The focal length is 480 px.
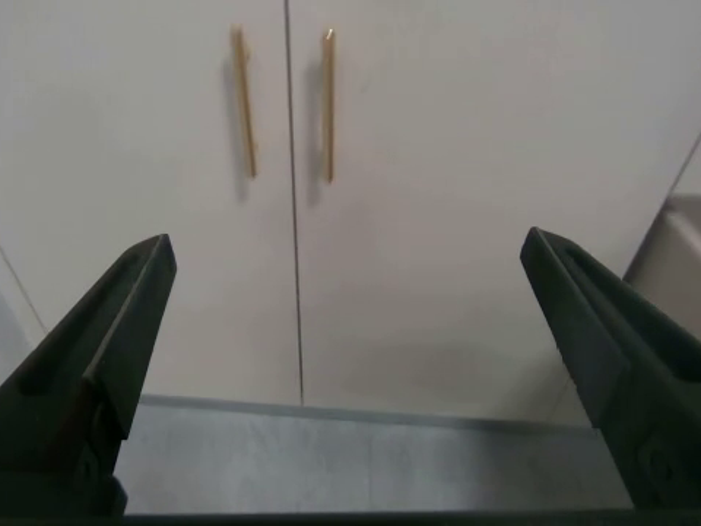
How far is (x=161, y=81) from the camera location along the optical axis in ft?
1.45

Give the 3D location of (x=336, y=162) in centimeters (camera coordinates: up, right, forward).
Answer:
(10.5, -1.6, 49.5)

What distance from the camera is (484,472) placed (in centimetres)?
81.6

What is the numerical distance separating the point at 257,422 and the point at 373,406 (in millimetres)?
234

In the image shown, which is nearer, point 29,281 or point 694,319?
point 694,319

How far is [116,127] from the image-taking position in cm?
47.3

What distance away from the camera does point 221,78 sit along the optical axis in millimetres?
440

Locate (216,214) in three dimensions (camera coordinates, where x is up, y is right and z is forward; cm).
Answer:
(5.7, -15.7, 53.8)

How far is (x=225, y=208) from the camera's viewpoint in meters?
0.53

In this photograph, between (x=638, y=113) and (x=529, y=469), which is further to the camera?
(x=529, y=469)

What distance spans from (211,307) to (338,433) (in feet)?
1.22

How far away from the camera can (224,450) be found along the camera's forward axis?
81.1 centimetres

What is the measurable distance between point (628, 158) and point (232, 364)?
574mm

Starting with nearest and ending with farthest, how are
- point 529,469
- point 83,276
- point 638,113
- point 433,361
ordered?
point 638,113, point 83,276, point 433,361, point 529,469

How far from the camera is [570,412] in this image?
2.490 feet

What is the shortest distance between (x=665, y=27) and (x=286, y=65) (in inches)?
12.81

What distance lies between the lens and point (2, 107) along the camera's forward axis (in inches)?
18.12

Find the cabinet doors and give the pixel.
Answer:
[435, 219]
